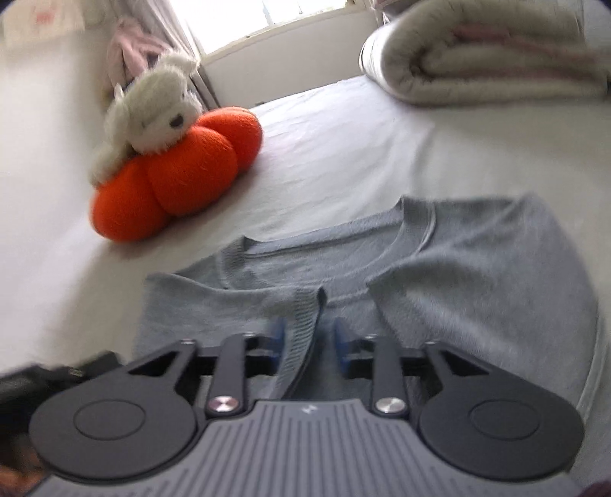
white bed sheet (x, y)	(344, 153)
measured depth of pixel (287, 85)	1919 mm
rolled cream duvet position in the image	(477, 65)
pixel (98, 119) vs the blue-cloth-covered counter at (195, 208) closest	not in this picture
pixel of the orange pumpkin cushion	(180, 184)
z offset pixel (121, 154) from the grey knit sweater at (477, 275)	180 mm
